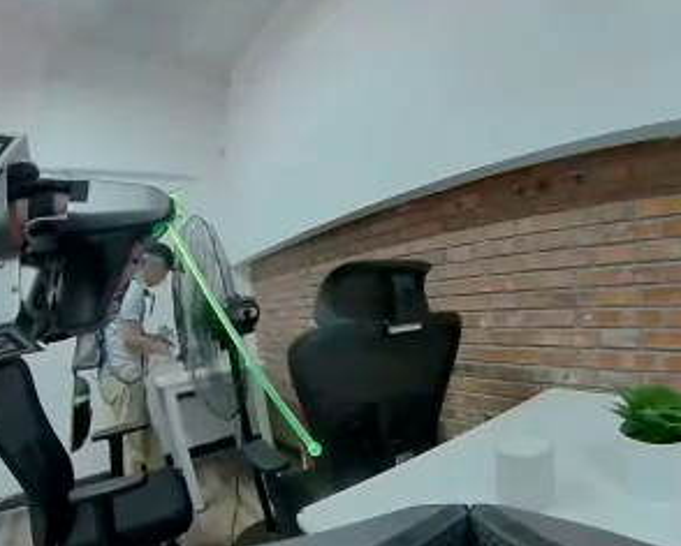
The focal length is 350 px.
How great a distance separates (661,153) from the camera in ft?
2.143

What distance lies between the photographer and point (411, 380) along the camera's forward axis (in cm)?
91.7

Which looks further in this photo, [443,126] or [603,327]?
[443,126]

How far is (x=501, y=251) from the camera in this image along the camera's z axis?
1073mm

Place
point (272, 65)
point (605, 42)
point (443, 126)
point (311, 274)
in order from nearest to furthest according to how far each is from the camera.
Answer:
point (605, 42)
point (443, 126)
point (311, 274)
point (272, 65)

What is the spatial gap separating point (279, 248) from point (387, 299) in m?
1.628

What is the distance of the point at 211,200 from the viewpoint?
125.33 inches

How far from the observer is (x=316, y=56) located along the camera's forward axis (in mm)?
1917

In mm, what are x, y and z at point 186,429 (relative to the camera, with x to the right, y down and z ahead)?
(-1307, 1189, 2747)

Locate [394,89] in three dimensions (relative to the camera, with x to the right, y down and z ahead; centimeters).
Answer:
(17.5, -72.5, 134.0)

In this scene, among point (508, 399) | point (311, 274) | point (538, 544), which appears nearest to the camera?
point (538, 544)

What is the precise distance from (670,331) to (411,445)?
78.7 centimetres

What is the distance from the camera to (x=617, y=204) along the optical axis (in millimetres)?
755

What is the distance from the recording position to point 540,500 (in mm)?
352

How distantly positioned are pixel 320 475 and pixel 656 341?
978mm

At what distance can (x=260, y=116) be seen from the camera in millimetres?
2528

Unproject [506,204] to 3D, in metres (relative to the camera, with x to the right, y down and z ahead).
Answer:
(0.523, -0.242, 1.063)

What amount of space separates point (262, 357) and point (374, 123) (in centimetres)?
205.4

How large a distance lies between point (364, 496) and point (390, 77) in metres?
1.444

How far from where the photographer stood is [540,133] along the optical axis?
83.0cm

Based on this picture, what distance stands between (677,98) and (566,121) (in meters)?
0.285

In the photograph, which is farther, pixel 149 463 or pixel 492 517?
pixel 149 463
